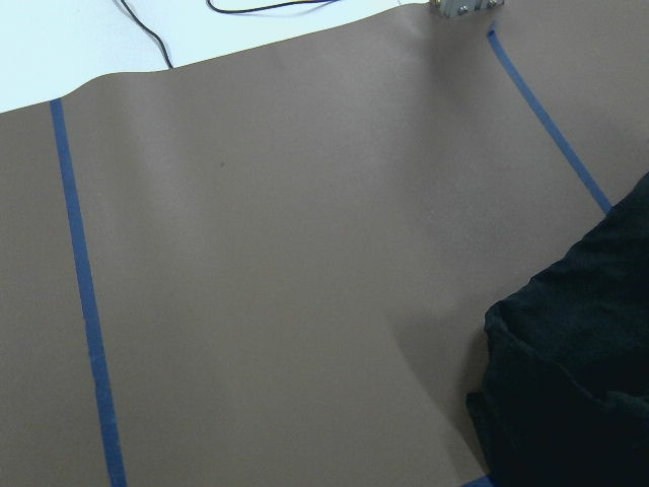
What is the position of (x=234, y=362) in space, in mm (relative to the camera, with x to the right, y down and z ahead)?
(-62, 79, 322)

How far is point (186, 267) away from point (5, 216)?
15.1cm

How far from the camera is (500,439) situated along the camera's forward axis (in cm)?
29.7

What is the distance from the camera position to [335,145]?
397 mm

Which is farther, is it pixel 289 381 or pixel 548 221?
pixel 548 221

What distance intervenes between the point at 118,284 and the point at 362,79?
27.1cm

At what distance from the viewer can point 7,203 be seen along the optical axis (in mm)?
369

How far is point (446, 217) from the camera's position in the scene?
37.1 cm

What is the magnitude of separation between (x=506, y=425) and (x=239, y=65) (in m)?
0.365

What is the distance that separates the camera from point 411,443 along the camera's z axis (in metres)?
0.302

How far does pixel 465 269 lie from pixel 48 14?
0.612m

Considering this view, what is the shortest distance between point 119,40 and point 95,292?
39.2 cm

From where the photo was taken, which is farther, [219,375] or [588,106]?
[588,106]

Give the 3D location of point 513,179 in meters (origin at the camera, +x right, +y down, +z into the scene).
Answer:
(0.155, -0.055, 0.387)

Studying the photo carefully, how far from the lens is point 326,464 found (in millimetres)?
296

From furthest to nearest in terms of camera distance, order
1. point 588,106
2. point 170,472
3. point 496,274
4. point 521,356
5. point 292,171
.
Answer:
1. point 588,106
2. point 292,171
3. point 496,274
4. point 521,356
5. point 170,472

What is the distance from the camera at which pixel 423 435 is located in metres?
0.304

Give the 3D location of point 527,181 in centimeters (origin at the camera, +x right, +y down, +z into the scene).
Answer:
(16.6, -5.3, 38.7)

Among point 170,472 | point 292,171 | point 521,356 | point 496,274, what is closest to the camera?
point 170,472

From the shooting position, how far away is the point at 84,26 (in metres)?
0.595

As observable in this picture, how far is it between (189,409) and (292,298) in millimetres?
100

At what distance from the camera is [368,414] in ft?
1.013

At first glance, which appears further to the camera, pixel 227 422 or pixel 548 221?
pixel 548 221
